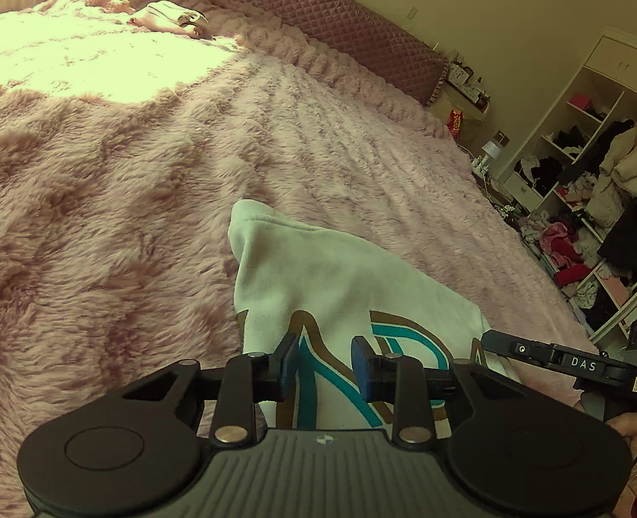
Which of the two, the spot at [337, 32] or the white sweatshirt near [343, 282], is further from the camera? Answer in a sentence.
It's the spot at [337, 32].
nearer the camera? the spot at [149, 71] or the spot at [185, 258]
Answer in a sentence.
The nearer one is the spot at [185, 258].
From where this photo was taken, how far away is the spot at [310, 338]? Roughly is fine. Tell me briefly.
16 cm or so.
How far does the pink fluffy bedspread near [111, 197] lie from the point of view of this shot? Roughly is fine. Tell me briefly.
17 cm from the camera.
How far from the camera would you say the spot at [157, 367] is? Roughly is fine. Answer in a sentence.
The camera is 12 cm from the spot at [157, 367].
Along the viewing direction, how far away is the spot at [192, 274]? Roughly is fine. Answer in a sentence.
The depth is 17 cm.
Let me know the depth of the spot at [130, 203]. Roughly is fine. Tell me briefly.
18 cm from the camera.
